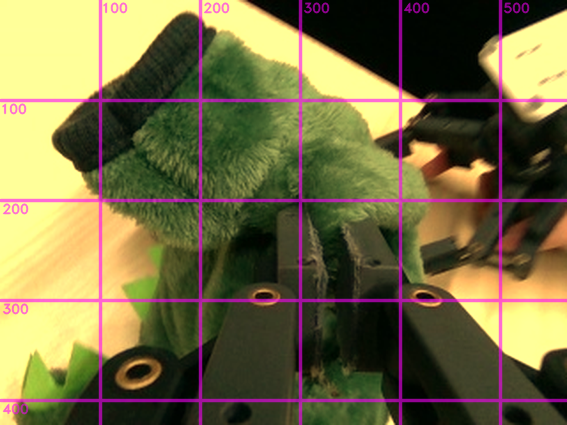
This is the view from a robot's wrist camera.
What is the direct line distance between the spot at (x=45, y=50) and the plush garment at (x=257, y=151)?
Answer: 0.250m
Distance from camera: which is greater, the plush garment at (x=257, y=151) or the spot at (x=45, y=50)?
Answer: the spot at (x=45, y=50)
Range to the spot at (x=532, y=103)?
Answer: 0.181m
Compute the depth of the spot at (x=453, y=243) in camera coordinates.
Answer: 0.221m
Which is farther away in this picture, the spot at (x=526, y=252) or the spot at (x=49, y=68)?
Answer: the spot at (x=49, y=68)
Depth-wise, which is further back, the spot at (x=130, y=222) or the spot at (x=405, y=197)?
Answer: the spot at (x=130, y=222)
